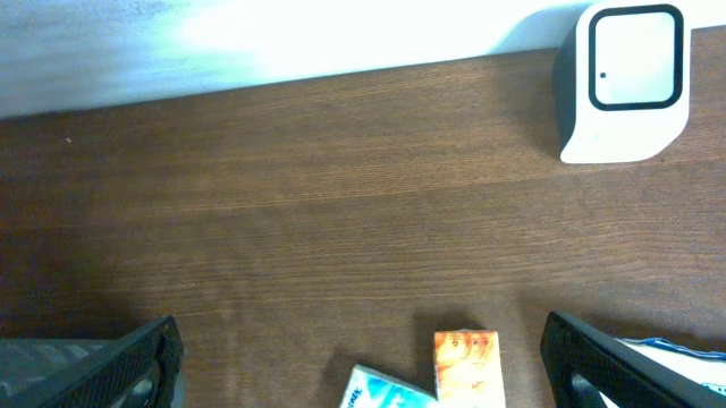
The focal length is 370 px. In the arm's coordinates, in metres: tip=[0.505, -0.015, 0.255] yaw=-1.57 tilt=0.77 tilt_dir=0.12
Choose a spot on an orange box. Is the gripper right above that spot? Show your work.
Orange box: pixel (470, 381)
Spot straight below the gripper: (394, 325)
Error right in the picture ≈ 0.062 m
Error up in the picture ≈ -0.043 m
Picture right, in the arm's axes = (cos(yaw), sin(yaw)) = (cos(-1.57), sin(-1.57)) = (0.001, -1.000)
Picture up, in the arm's axes = (-sin(yaw), cos(yaw)) = (1.000, 0.001)
Move = error right · picture right + error up · picture up = 0.062 · (0.001, -1.000) + (-0.043) · (1.000, 0.001) = (-0.043, -0.062) m
New position = tip + move = (0.505, -0.015) + (-0.043, -0.062) = (0.462, -0.077) m
Length of the move = √((-0.043)² + (-0.062)²) = 0.075 m
Lined up (within 0.02 m)? 0.075 ≥ 0.02, so no
